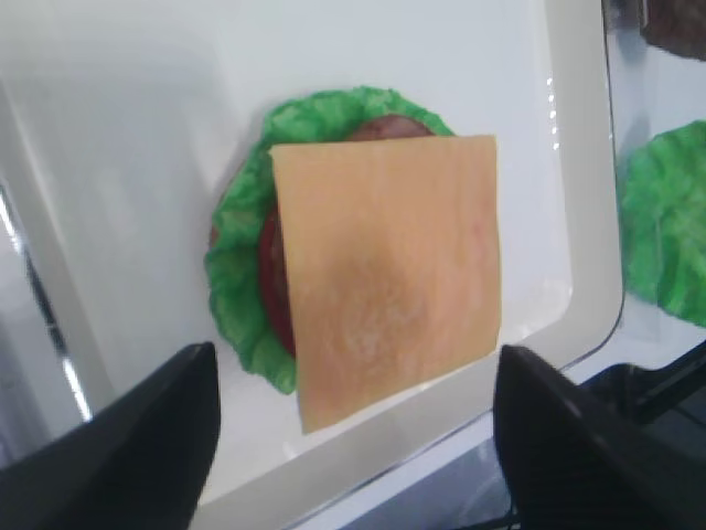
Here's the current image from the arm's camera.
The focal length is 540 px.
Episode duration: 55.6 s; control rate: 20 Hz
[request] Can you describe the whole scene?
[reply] A pale tray holds a stack of what look like toy sandwich ingredients, with a square orange slice lying over a reddish-brown round piece and a frilly green leaf. Two dark, blurry gripper fingers reach in from the bottom of the view. Outside the tray on the right, another green leafy piece and a dark brown item are partly visible.
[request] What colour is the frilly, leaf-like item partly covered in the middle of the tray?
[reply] Bright green
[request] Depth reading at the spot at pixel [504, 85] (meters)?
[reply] 0.253 m
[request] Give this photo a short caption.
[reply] Toy sandwich being stacked in a tray
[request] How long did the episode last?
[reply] 55.6 s
